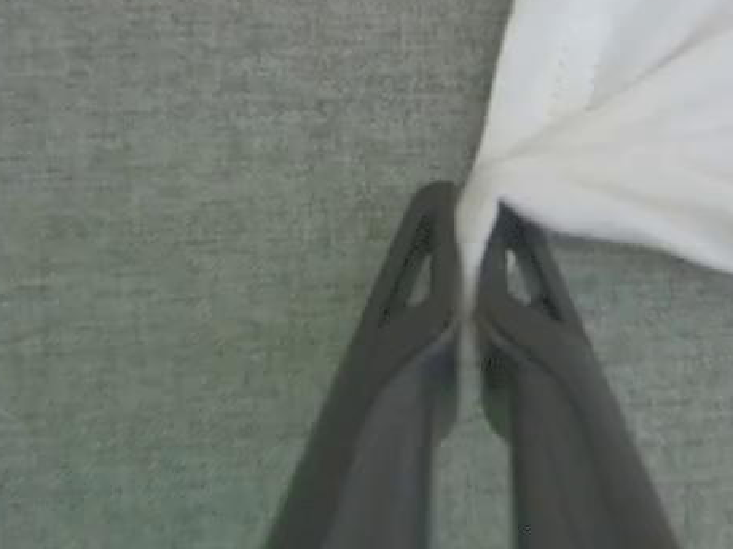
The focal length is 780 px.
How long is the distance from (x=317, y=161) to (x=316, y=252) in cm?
1.3

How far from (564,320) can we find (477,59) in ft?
0.150

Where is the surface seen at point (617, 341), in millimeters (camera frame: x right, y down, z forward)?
(37, 10, 114)

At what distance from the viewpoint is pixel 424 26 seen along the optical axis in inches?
4.29

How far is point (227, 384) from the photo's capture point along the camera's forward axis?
11.1 cm

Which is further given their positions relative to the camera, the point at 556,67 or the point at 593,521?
the point at 556,67

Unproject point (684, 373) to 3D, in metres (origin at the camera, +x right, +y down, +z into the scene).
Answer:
(0.047, 0.015, 0.115)

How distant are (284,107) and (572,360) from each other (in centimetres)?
5.6

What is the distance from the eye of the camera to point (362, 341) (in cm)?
8.0

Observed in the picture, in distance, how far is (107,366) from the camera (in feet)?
0.361

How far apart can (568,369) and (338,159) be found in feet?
0.162

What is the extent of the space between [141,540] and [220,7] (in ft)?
0.242

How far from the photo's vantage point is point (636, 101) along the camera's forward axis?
0.337ft

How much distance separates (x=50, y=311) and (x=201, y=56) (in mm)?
40

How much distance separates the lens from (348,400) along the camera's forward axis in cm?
7.3

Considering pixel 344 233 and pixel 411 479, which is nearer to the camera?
pixel 411 479

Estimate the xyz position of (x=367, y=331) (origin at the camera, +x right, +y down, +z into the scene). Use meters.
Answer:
(0.000, 0.006, 0.081)

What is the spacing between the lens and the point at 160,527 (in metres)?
0.112

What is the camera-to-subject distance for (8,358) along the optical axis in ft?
0.360

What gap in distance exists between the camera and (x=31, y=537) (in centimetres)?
11.2
